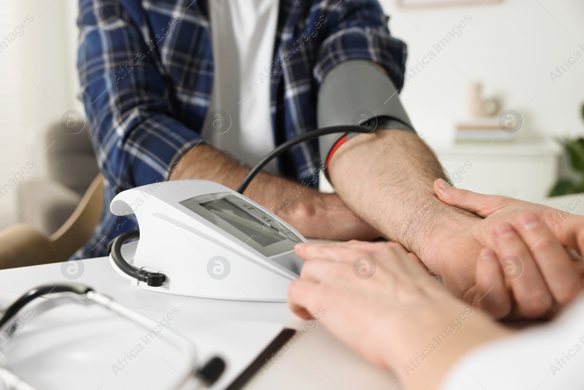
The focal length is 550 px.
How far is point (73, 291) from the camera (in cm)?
37.2
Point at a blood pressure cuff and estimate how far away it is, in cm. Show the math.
Position in the image: (357, 104)
Edge pixels: (319, 127), (391, 82)
Apparent size = √((391 − 319)² + (127 − 82)²) = 85 px
True size ≈ 10.8 cm
Depth = focal length × true size ÷ apparent size = 550 × 10.8 ÷ 85 = 69.9 cm
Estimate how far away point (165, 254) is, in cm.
41.1
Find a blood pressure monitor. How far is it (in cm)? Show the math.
Position in the image: (206, 243)
Edge pixels: (111, 211), (300, 264)
Apparent size = √((300 − 111)² + (264 − 211)²) = 196 px
True size ≈ 14.7 cm
Depth = focal length × true size ÷ apparent size = 550 × 14.7 ÷ 196 = 41.2 cm
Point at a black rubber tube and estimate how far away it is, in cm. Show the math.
Position in the image: (295, 142)
Edge pixels: (237, 188), (368, 127)
Apparent size = √((368 − 237)² + (188 − 127)²) = 145 px
True size ≈ 15.2 cm
Depth = focal length × true size ÷ apparent size = 550 × 15.2 ÷ 145 = 57.7 cm
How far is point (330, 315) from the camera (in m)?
0.35
